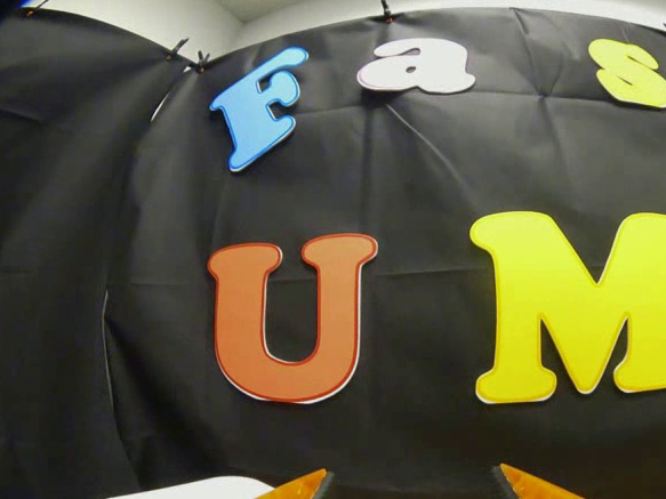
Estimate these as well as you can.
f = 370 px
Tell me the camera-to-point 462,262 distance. 0.498 m
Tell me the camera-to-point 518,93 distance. 0.571 m
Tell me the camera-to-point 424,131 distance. 0.603 m
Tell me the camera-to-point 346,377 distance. 0.505 m
